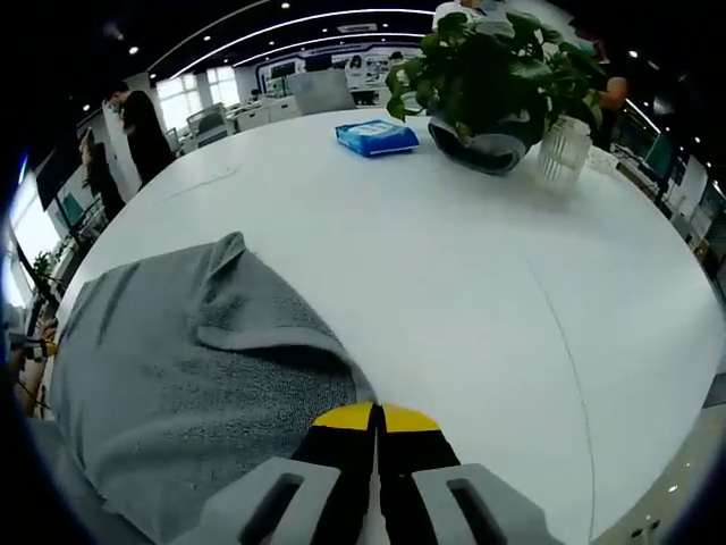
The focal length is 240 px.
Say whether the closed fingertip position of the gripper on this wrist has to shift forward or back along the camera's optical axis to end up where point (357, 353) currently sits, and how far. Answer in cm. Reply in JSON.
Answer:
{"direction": "forward", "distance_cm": 2.2}

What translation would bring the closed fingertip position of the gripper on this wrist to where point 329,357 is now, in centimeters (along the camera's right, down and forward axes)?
(-3.6, -1.5, 0.9)

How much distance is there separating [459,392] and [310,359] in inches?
3.65

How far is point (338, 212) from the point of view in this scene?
0.25 m

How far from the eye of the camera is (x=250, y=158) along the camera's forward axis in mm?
452

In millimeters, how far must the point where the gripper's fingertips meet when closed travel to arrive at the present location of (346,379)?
26

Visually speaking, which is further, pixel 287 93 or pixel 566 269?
pixel 287 93

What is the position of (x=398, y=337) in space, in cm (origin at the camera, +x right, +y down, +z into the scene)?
(1.8, 3.2, 15.5)

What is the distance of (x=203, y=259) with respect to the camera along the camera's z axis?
21.7 centimetres

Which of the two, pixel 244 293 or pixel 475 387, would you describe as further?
pixel 244 293

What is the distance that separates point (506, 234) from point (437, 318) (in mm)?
136

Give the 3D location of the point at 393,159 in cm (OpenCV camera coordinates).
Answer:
(3.5, -21.3, 35.0)

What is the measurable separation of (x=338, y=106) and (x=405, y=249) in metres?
1.59

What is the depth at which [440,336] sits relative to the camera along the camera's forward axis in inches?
6.04

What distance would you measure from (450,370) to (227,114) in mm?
3149

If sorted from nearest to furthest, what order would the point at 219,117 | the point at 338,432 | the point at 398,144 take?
1. the point at 338,432
2. the point at 398,144
3. the point at 219,117

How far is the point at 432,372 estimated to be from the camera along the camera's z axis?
138mm

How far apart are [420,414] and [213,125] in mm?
3056

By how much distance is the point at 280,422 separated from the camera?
0.11 meters

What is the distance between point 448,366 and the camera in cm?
14.0

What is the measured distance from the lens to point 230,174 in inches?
15.71

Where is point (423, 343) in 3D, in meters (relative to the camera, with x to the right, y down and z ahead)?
(0.034, 0.035, 0.152)

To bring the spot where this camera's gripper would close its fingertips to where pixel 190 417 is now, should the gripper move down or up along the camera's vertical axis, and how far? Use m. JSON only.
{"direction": "down", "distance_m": 0.027}

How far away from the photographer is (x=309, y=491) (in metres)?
0.04

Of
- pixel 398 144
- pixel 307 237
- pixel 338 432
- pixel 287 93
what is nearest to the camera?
pixel 338 432

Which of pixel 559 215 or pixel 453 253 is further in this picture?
pixel 559 215

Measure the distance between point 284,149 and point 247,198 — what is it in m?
0.24
